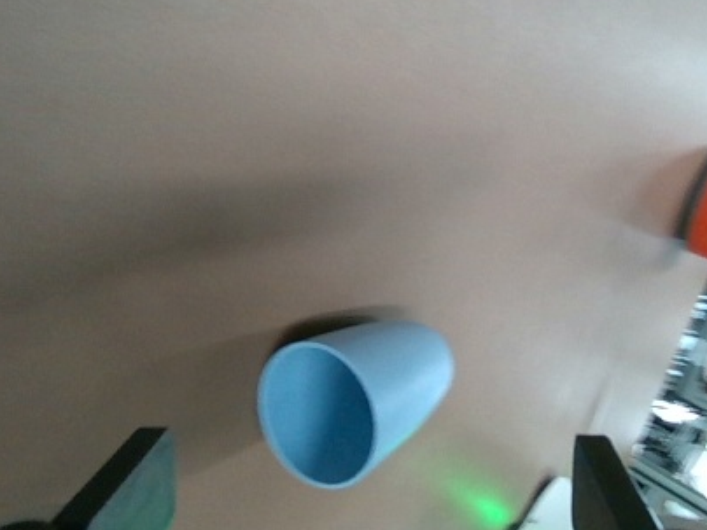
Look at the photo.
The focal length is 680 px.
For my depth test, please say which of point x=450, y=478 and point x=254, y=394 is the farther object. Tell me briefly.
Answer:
point x=450, y=478
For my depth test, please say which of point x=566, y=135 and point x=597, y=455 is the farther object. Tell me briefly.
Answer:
point x=566, y=135
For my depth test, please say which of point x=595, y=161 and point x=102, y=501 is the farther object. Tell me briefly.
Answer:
point x=595, y=161
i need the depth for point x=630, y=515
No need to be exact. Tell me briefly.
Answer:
The camera is 116 mm from point x=630, y=515.
